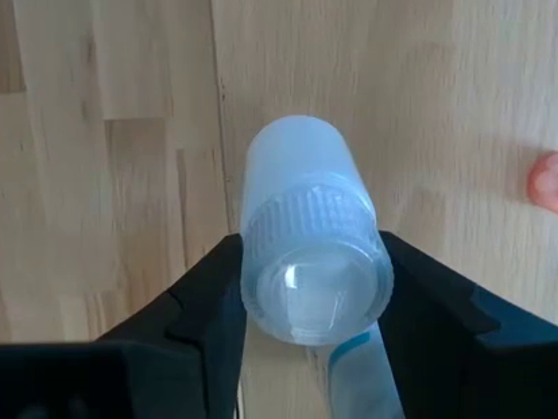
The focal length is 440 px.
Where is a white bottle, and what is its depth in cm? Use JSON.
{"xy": [317, 272], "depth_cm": 8.4}
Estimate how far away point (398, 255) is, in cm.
9.1
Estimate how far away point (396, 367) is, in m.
0.085
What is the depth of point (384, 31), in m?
0.146
